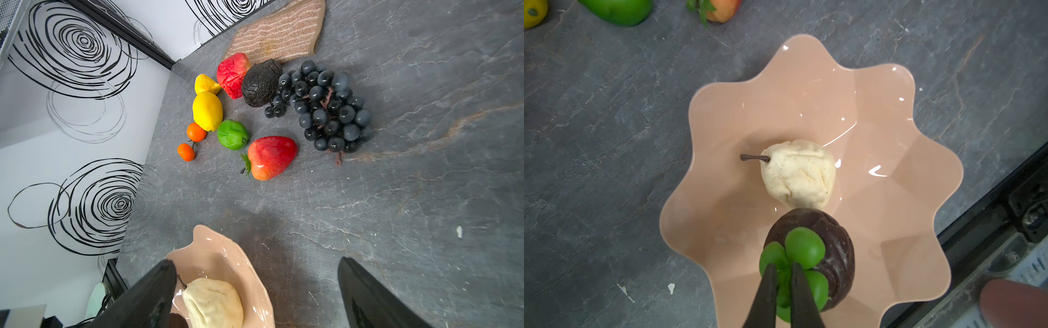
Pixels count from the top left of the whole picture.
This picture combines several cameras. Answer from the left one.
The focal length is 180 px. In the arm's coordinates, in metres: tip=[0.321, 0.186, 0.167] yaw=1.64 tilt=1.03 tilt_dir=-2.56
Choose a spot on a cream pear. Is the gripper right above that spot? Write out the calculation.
Cream pear: pixel (212, 304)
Spot straight below the gripper: (341, 251)
Offset right in the image ≈ -0.148 m
Offset up in the image ≈ -0.057 m
Image right, in the arm's axes = (cos(yaw), sin(yaw)) = (cos(1.64), sin(1.64)) = (-0.069, 0.998)
Image up, in the arm's axes = (-sin(yaw), cos(yaw)) = (-0.998, -0.069)
Move = offset right * image right + offset up * image up = -0.148 * (-0.069, 0.998) + (-0.057) * (-0.998, -0.069) = (0.067, -0.144) m
Target = tip + move = (0.321, 0.186) + (0.067, -0.144) = (0.388, 0.042) m
Length of the move = sqrt(0.067^2 + (-0.144)^2) = 0.159 m
Lined up (within 0.02 m)? 0.159 >= 0.02, so no
